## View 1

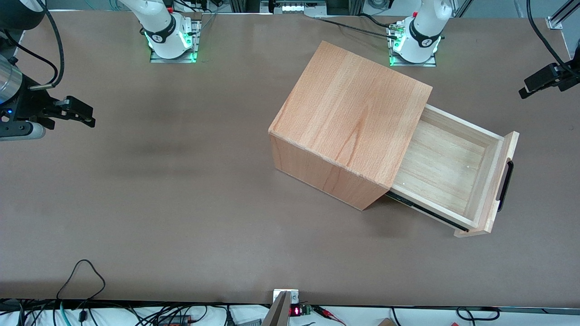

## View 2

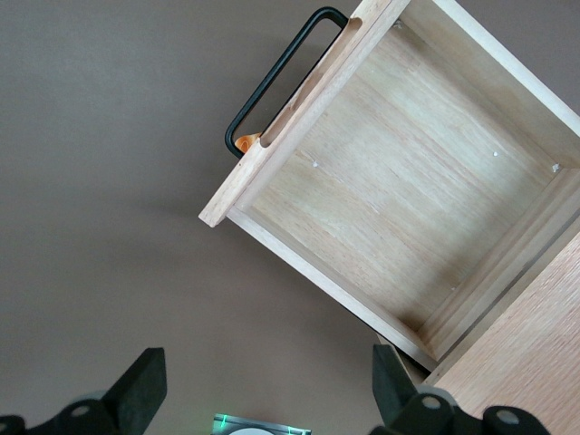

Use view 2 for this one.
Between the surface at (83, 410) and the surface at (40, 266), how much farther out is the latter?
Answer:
About 53.3 cm
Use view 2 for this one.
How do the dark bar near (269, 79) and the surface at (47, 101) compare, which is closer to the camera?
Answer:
The dark bar near (269, 79)
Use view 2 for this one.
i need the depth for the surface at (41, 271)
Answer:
About 63.3 cm
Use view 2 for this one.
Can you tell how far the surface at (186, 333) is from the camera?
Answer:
About 66.0 cm
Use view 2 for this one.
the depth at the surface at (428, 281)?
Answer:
About 42.8 cm
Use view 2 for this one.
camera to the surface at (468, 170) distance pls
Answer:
About 40.5 cm
